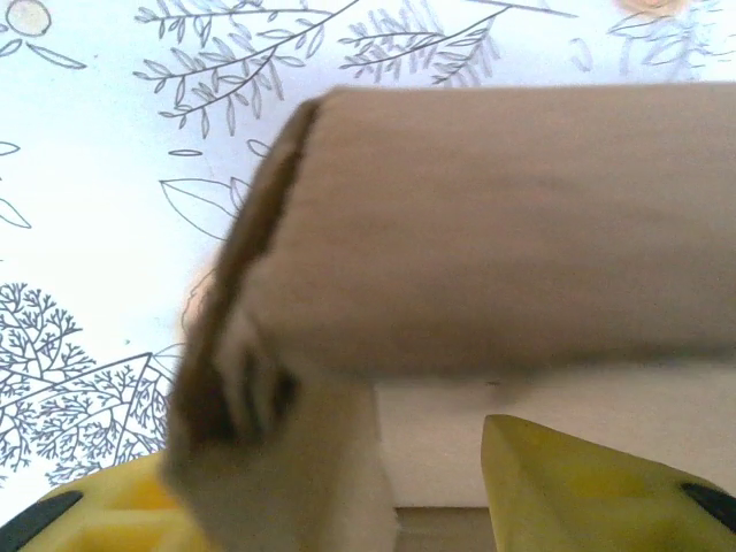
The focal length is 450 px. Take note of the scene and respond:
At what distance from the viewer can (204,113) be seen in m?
0.114

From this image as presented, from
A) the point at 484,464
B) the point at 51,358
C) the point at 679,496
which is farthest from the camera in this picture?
the point at 51,358

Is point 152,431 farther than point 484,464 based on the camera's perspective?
Yes

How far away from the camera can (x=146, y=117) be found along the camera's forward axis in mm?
111

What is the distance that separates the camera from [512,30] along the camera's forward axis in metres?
0.134

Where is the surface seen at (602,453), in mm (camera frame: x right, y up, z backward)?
(38, -29, -73)

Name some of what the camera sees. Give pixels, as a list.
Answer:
- paper box [483, 229]

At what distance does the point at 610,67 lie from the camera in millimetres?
145

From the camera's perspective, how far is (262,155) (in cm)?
12.0

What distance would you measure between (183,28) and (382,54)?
0.052 m

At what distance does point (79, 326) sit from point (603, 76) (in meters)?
0.173

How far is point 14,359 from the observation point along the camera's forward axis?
111mm

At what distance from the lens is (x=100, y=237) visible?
0.112 meters

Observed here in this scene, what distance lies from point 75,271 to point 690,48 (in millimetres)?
205

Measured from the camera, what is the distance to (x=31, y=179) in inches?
4.18

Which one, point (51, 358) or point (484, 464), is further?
point (51, 358)

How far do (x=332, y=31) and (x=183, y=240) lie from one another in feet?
0.226

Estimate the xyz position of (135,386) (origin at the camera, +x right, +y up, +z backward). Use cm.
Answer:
(-6.4, -3.0, -12.0)
